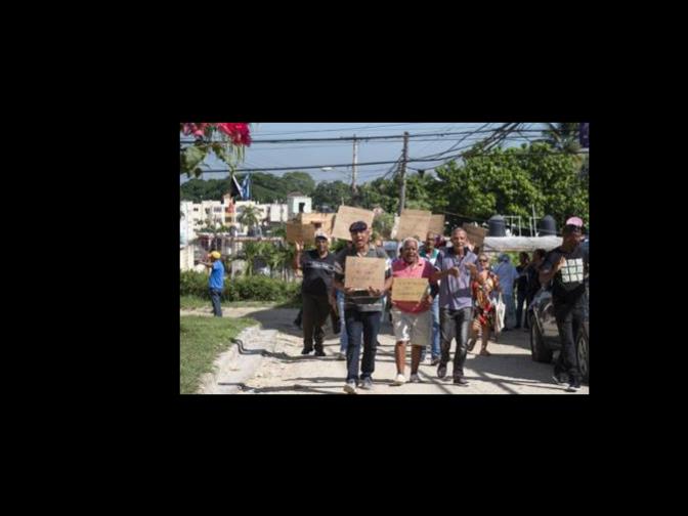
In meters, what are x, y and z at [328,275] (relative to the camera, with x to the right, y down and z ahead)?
(-0.18, 0.20, 9.93)

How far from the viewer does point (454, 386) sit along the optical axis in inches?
342

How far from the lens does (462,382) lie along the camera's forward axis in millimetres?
8766

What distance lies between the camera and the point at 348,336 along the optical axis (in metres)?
8.15

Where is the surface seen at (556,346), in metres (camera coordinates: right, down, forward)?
(2.43, 1.02, 9.86)

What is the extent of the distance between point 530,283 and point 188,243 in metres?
44.4

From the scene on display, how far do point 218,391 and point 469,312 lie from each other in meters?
2.64

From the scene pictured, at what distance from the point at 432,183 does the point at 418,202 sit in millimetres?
3323

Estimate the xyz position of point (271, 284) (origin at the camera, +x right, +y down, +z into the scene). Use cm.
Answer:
(-187, 68, 2268)

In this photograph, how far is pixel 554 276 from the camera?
8.24 meters

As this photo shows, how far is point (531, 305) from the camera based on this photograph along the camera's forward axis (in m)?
10.3

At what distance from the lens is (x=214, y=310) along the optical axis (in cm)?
1645

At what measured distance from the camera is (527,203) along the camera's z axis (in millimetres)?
39181

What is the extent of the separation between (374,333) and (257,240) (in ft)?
79.8

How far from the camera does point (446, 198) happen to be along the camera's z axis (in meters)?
39.8

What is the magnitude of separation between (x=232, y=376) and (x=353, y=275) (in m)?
2.47

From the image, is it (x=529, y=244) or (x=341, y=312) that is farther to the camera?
(x=529, y=244)

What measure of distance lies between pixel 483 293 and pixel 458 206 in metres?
29.9

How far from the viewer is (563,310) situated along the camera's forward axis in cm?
833

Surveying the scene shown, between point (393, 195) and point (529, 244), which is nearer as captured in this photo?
point (529, 244)

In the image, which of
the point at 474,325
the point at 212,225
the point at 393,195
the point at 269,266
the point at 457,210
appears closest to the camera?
the point at 474,325

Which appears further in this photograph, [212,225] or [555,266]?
[212,225]

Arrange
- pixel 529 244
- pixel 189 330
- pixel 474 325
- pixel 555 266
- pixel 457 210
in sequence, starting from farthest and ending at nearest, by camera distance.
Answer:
pixel 457 210 → pixel 529 244 → pixel 189 330 → pixel 474 325 → pixel 555 266
